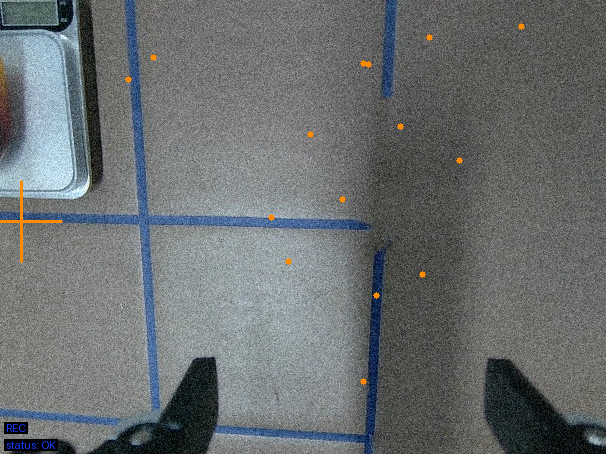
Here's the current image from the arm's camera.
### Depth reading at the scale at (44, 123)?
40.3 centimetres

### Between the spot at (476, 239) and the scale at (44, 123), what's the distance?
42.0 centimetres

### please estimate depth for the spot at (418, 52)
39.7 centimetres

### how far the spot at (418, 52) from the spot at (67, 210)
37.7 centimetres

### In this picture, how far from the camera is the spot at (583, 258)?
42.7 centimetres

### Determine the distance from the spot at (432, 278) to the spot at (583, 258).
14.5 centimetres

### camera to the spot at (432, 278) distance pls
44.2 centimetres

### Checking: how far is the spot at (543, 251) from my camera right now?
42.9 centimetres

